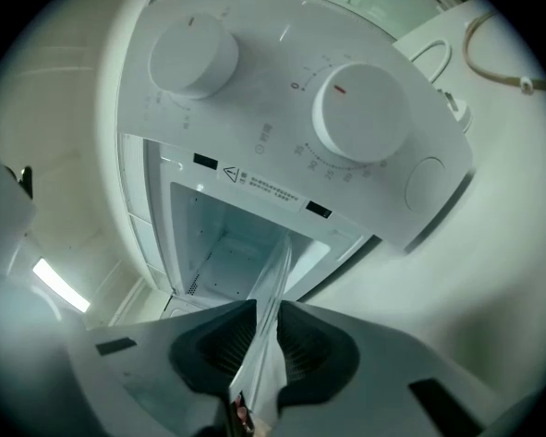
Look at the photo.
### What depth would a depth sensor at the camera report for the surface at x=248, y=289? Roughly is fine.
36 cm.

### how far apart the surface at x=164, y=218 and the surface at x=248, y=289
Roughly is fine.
The distance is about 30 cm.

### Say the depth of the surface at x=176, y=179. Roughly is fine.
I'd estimate 11 cm.

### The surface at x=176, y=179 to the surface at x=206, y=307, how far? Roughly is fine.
Approximately 29 cm.

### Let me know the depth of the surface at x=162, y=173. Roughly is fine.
Estimated at 11 cm.

